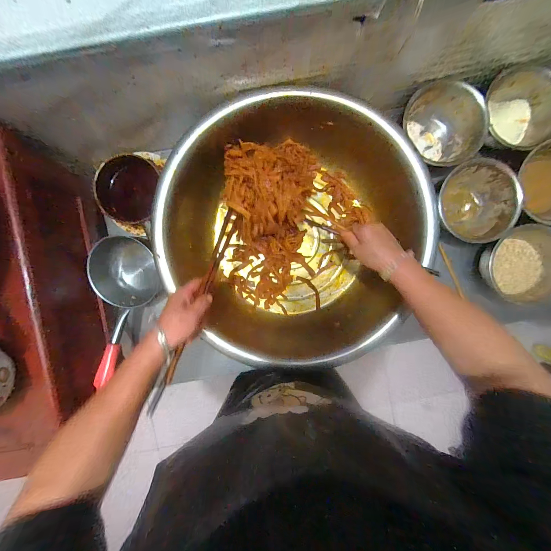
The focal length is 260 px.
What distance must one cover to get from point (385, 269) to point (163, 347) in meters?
0.361

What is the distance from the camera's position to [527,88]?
0.650 meters

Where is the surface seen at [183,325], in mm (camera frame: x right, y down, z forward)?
(-136, 74, 381)

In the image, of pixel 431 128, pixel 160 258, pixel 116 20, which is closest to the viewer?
pixel 116 20

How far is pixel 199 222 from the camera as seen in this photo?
0.596m

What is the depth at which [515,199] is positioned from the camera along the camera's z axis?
0.601 m

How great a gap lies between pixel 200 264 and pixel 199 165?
219 mm

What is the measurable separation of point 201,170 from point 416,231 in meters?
0.471

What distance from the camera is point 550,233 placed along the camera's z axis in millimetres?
625

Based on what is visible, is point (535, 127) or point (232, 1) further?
point (535, 127)

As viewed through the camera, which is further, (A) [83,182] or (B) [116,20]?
(A) [83,182]

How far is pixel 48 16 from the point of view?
324 millimetres

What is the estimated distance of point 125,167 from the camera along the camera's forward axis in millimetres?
617

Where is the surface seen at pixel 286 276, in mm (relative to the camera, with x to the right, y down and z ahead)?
(28, 3, 660)

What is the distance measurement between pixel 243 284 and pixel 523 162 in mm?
782

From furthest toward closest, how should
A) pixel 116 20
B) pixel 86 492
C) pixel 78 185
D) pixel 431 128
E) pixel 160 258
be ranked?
pixel 431 128, pixel 78 185, pixel 160 258, pixel 116 20, pixel 86 492

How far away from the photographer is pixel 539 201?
67.0 cm

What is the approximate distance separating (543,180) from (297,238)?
2.093 feet

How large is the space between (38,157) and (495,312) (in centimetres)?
108.9

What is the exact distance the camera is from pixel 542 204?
665 millimetres

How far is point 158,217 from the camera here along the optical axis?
0.504m

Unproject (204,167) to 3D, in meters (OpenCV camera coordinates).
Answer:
(-0.153, -0.233, 0.558)

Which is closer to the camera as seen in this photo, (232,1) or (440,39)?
(232,1)
